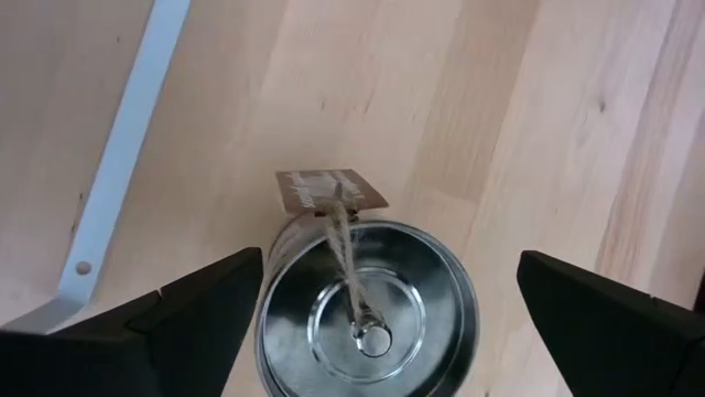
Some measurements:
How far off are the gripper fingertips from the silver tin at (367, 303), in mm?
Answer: 19
